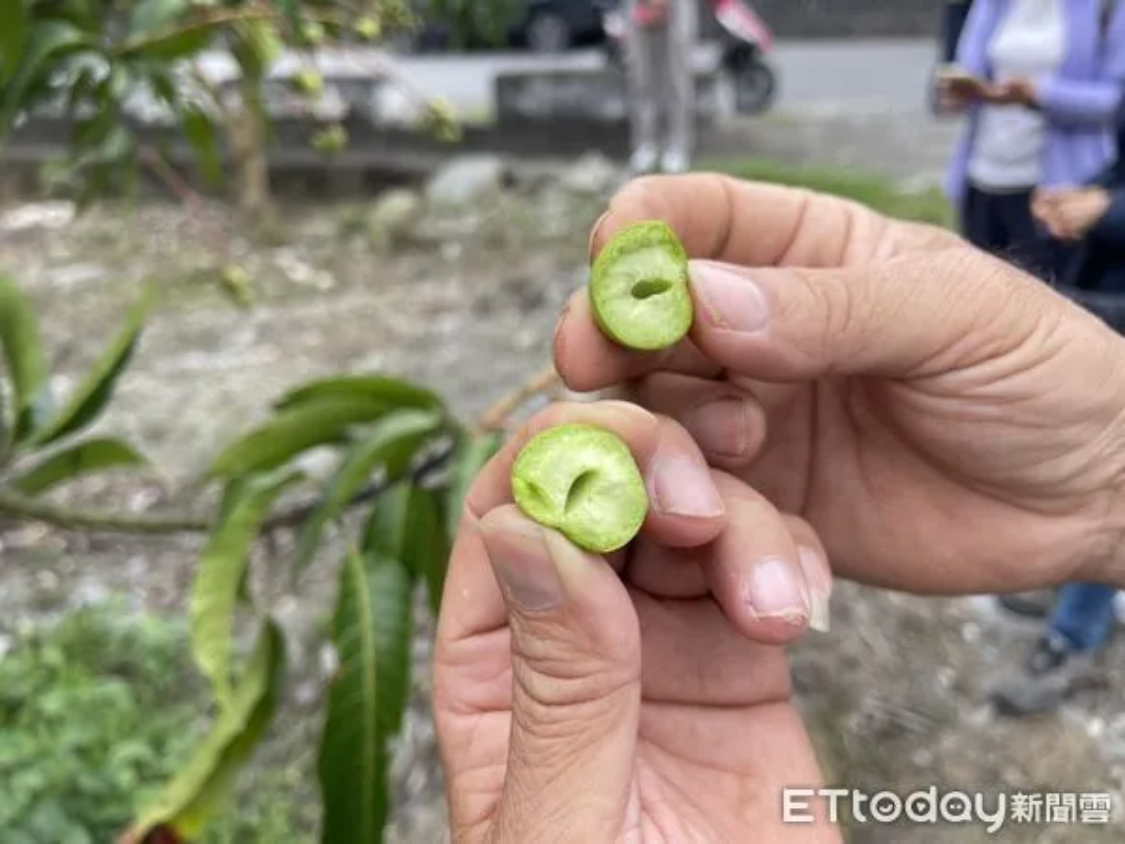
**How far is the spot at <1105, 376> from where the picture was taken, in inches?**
Its depth is about 94.9 in.

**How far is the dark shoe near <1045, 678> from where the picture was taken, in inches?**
Its depth is about 148.8 in.

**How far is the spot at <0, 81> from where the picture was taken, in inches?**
Its depth is about 102.5 in.

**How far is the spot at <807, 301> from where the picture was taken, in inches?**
Its depth is about 88.6 in.

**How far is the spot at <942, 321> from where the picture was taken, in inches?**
Its depth is about 91.3 in.

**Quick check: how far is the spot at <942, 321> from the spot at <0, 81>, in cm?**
~141.7 cm

